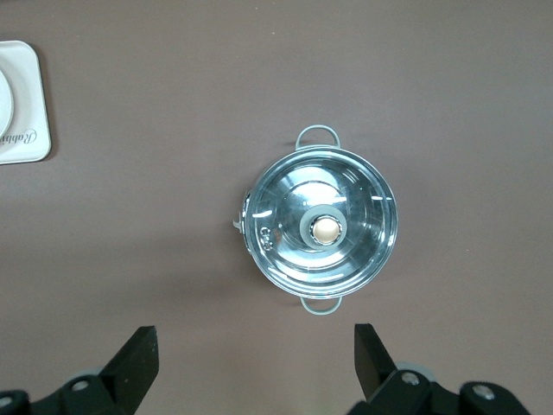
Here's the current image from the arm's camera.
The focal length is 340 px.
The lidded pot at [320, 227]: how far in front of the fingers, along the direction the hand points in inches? About 12.1 in.
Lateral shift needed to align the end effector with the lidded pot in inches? Right 2.8 in.
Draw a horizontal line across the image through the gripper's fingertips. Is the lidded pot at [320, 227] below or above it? Above.
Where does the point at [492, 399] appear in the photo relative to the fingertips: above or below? Below.
